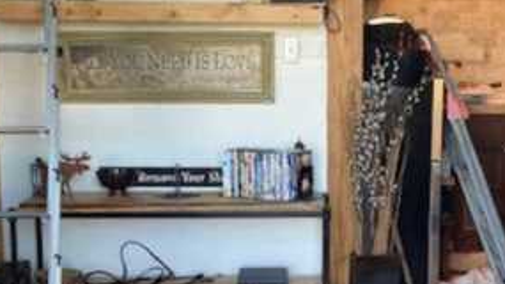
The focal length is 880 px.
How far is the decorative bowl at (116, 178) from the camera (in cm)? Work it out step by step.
Edges: (97, 179), (137, 179)
True size: about 19.5 cm
Apparent size = 137 - 97 = 40 px
Depth = focal length * true size / apparent size = 880 * 19.5 / 40 = 429.0 cm
